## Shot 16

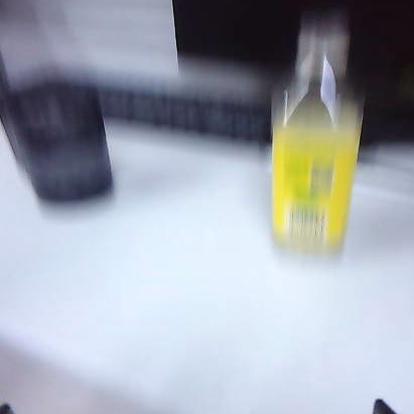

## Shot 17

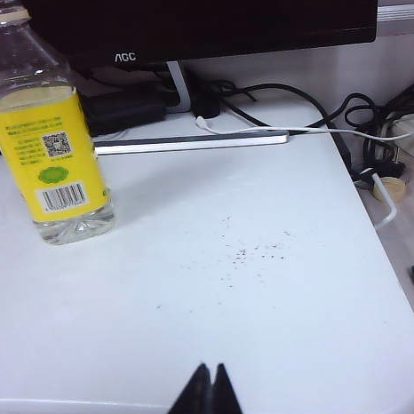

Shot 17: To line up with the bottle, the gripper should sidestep left.
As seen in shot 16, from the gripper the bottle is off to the right.
